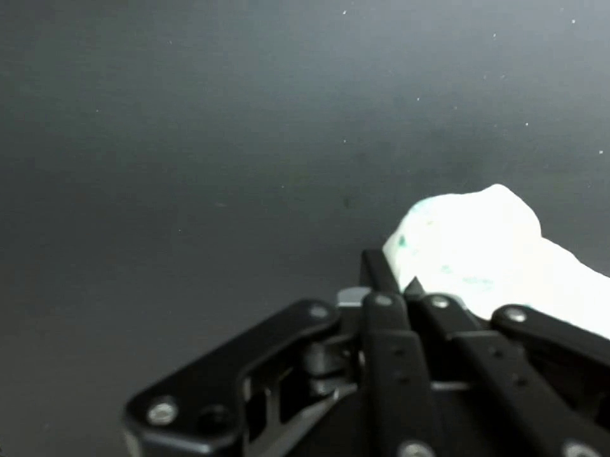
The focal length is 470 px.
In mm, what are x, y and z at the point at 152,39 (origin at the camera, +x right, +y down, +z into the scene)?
(-128, -160, 393)

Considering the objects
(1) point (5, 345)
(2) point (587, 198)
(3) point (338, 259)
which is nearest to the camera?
(2) point (587, 198)

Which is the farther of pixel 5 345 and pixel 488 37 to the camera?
pixel 5 345

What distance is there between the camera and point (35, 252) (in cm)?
50.1

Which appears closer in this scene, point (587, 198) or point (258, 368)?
point (258, 368)

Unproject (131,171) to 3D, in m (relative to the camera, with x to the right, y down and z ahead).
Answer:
(-0.164, -0.054, 0.440)

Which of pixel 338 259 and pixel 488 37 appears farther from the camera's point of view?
pixel 338 259

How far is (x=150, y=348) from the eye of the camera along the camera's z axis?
1.673ft

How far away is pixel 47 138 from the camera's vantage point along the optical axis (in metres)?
0.448

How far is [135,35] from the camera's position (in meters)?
0.395

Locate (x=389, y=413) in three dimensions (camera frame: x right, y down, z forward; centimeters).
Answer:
(1.4, 3.1, 7.8)

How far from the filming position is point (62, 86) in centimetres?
42.6

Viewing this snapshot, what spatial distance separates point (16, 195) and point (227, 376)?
0.483 metres

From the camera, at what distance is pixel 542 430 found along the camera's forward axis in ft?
0.242

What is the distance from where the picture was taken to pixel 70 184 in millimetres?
461

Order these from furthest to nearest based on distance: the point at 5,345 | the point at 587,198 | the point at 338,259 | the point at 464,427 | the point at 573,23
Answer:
the point at 5,345
the point at 338,259
the point at 587,198
the point at 573,23
the point at 464,427

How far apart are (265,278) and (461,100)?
0.763 ft

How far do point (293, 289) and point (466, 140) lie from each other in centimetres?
20.2

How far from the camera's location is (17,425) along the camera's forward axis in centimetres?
61.0

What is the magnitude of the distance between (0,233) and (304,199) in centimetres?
34.3

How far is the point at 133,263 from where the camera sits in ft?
1.562

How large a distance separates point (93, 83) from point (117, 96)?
0.97 inches

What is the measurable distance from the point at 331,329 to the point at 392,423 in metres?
0.043
